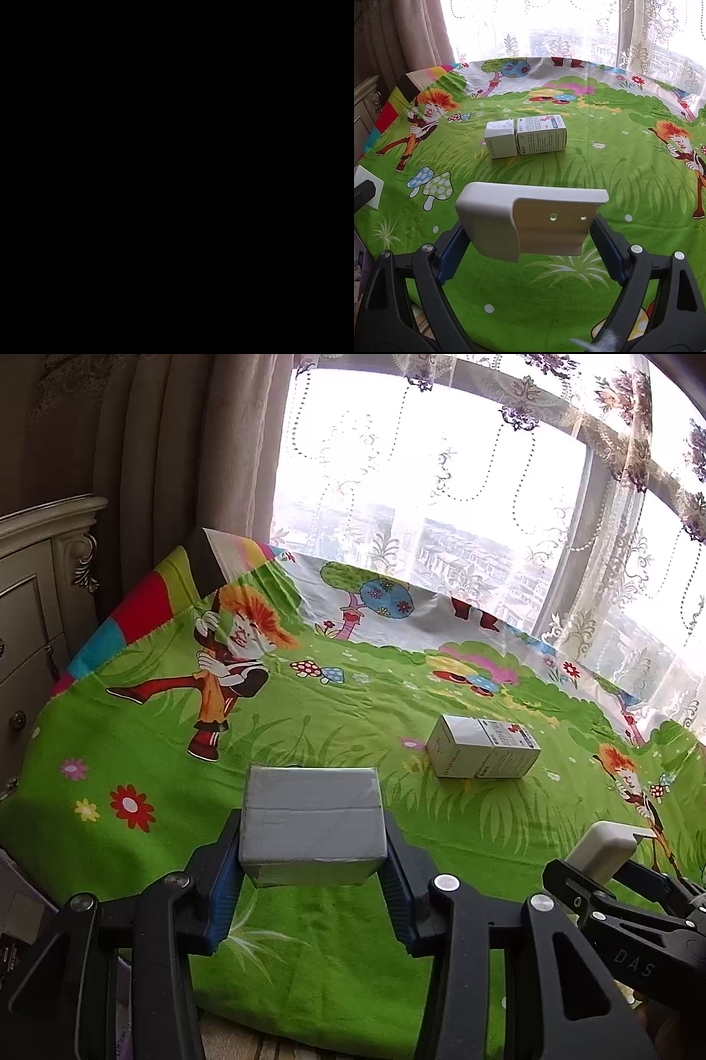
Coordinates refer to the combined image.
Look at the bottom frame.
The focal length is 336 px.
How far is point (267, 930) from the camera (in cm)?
16.3
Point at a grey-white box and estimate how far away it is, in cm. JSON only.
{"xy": [310, 823], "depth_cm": 9.8}
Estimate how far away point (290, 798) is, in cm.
10.3
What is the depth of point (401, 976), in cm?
14.8
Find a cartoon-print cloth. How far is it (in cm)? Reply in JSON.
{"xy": [343, 940], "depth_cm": 16.3}
